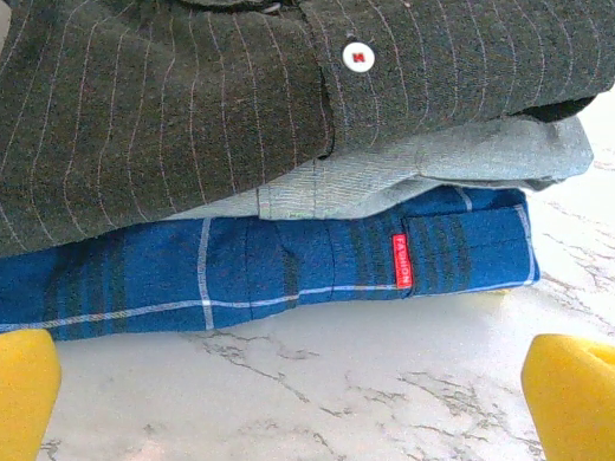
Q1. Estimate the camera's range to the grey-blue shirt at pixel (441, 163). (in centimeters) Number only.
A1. 20

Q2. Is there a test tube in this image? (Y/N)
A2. N

